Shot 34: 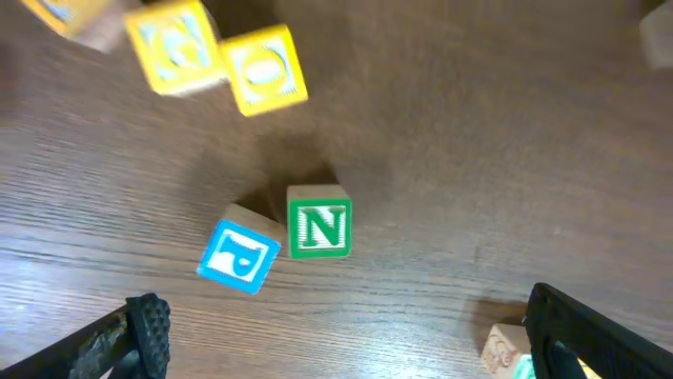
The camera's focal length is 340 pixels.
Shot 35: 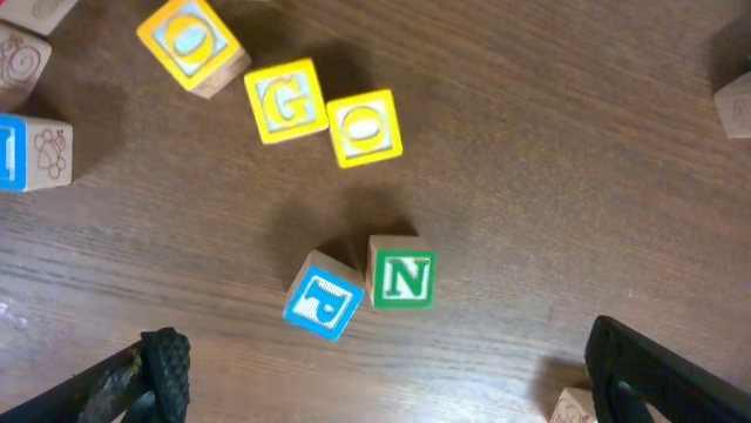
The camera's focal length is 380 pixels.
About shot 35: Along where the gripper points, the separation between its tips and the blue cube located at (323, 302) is 3.0in.
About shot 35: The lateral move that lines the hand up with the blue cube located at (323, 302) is 1.0in to the left.
